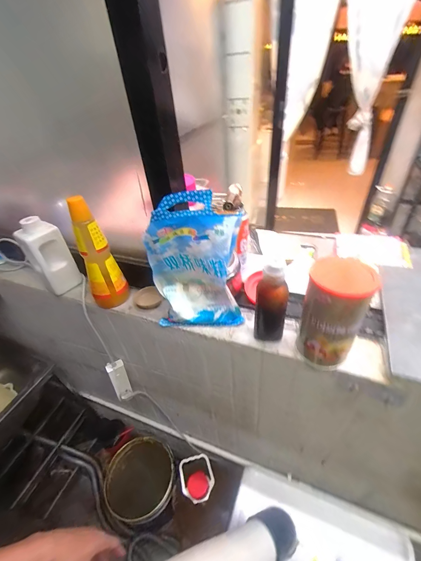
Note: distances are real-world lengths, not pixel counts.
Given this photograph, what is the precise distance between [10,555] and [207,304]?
1.656 feet

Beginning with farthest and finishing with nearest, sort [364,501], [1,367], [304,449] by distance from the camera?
[1,367], [364,501], [304,449]

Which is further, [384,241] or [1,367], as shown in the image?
[1,367]

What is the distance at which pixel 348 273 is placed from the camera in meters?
0.40

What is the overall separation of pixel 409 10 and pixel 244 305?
2.58 metres

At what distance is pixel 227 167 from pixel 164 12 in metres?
1.35

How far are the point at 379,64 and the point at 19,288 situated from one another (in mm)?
2742

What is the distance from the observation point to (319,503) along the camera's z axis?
2.784 feet

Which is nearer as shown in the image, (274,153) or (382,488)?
(382,488)

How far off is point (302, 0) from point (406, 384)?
259.3cm

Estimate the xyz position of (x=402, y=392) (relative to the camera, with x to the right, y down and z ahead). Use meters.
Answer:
(0.335, 0.195, 0.455)

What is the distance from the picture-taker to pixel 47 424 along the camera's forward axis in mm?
1587

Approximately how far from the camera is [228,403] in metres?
0.79

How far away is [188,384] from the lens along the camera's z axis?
81.2 cm

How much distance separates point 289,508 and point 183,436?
450mm

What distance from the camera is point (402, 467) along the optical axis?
64.4cm

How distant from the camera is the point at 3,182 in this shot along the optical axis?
2.997 ft

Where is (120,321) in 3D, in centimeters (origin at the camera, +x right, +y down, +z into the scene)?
(-23.4, 10.7, 68.2)

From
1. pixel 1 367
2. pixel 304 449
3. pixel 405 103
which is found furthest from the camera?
pixel 405 103

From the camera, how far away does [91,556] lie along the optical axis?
0.46 metres

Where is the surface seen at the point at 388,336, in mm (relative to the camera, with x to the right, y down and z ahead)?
(346, 109, 507)

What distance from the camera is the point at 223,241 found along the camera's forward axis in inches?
18.87

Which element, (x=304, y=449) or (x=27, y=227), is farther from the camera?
(x=304, y=449)
